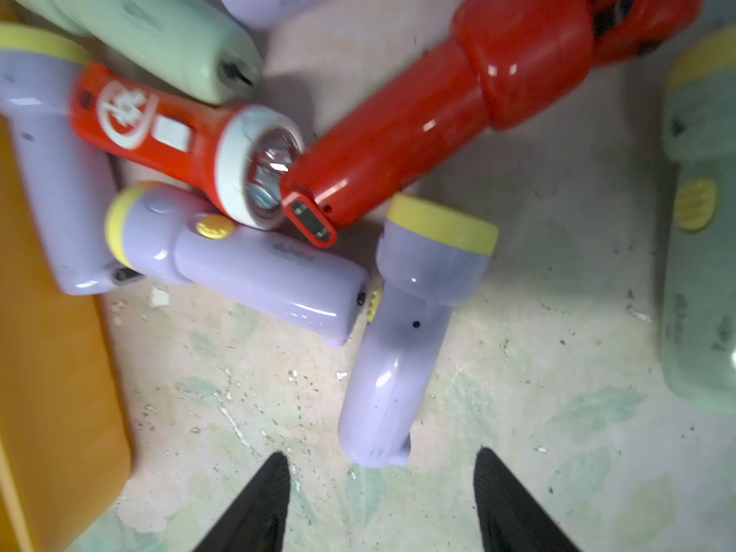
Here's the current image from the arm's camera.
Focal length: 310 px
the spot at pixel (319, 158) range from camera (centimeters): 13.0
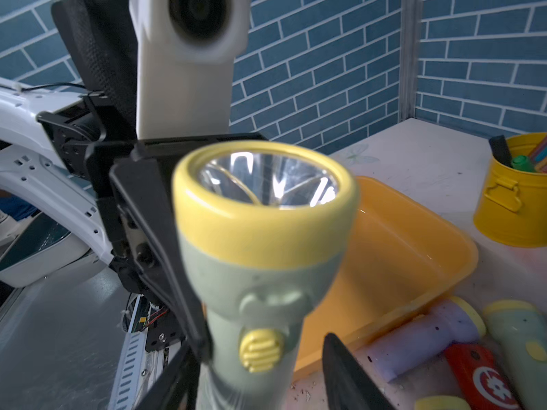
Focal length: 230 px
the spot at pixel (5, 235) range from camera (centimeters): 85.4
